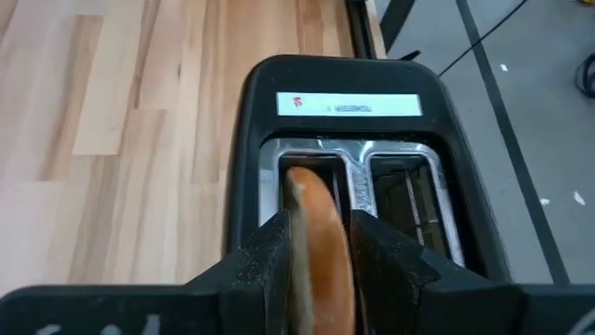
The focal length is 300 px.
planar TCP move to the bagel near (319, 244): 0.2 cm to the left, 0.8 cm down
